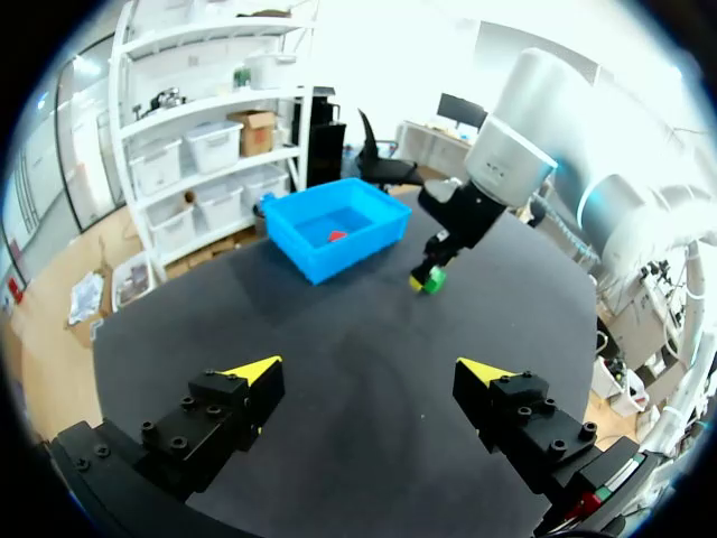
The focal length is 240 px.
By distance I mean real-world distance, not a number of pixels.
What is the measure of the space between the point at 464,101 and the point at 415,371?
3.315 m

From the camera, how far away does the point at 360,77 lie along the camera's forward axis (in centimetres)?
165.9

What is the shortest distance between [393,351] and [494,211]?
0.219 m

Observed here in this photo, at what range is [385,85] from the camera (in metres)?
1.895

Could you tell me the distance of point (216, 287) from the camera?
0.318 meters

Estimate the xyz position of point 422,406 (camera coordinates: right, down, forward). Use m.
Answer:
(0.066, 0.161, 0.251)

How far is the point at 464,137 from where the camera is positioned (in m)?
2.192

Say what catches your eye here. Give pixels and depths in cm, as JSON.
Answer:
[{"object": "green cube", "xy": [437, 277], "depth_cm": 38.1}, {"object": "blue plastic box", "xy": [296, 250], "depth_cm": 35.1}]

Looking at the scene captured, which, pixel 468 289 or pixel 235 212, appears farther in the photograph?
pixel 235 212

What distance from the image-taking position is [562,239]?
2.126m

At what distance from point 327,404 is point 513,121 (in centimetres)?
36.0

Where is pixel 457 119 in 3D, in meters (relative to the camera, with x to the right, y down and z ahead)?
(1.173, -2.047, 2.471)

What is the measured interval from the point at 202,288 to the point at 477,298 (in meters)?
0.475

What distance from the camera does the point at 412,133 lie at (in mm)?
2636

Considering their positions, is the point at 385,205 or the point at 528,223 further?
the point at 528,223

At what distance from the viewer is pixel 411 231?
0.518 metres

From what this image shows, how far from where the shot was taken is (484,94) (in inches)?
84.47

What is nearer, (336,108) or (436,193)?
(436,193)
